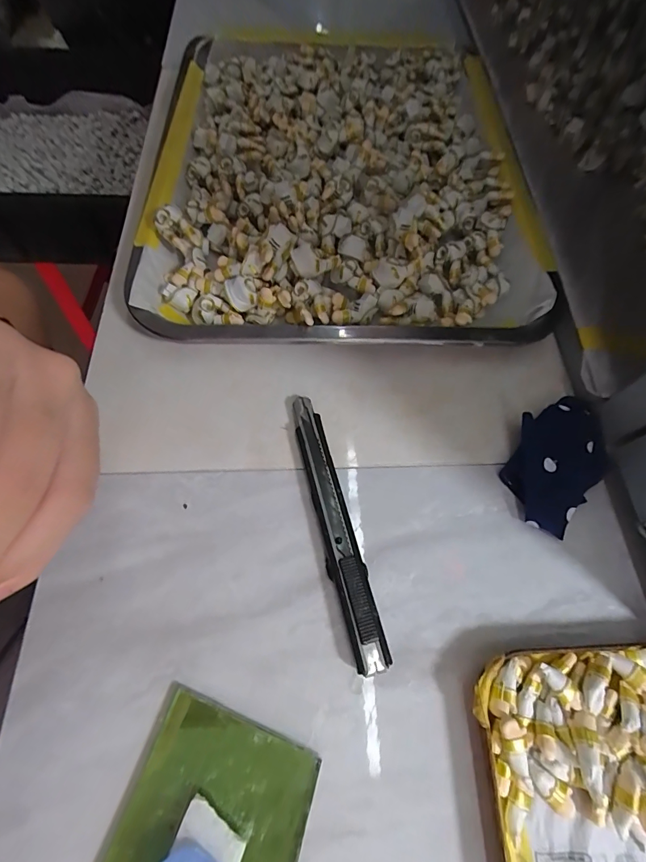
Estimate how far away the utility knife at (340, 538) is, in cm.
19.2
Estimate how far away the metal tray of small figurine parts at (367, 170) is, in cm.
29.2
